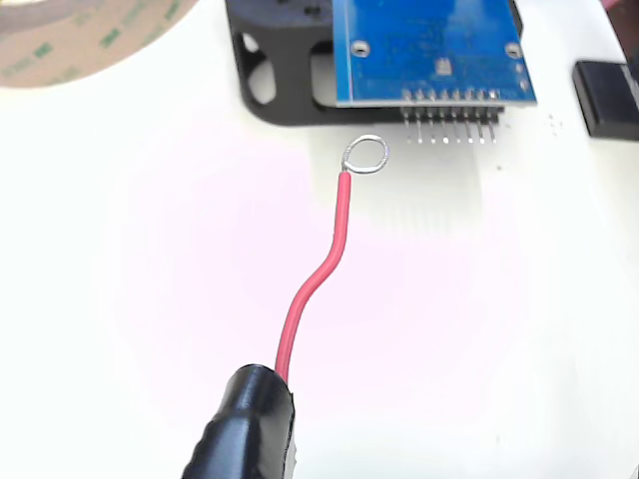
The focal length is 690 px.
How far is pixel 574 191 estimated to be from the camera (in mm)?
337

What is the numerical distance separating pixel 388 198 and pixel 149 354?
13.9cm

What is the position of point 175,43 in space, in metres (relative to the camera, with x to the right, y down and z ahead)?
(-0.102, -0.125, 0.404)

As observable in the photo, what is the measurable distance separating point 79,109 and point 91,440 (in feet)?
0.66

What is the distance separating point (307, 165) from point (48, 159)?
0.506ft

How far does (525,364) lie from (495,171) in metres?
0.10

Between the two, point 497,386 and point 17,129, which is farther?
point 17,129

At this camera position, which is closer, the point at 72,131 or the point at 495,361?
the point at 495,361

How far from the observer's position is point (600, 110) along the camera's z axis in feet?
1.14

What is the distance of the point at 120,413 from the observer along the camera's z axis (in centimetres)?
29.4

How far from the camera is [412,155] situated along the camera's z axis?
35.1 cm

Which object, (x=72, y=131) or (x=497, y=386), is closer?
(x=497, y=386)

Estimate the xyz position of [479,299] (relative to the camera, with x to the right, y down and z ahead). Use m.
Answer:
(0.065, 0.027, 0.313)

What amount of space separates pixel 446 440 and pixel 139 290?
161mm

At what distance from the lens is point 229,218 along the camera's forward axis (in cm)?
33.9

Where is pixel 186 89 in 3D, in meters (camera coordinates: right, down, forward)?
(-0.088, -0.089, 0.383)

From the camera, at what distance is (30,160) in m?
0.37

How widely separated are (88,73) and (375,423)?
276 mm

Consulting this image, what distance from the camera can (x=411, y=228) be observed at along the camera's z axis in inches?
13.00

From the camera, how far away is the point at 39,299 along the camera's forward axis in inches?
12.74

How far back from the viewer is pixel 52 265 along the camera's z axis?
332 mm
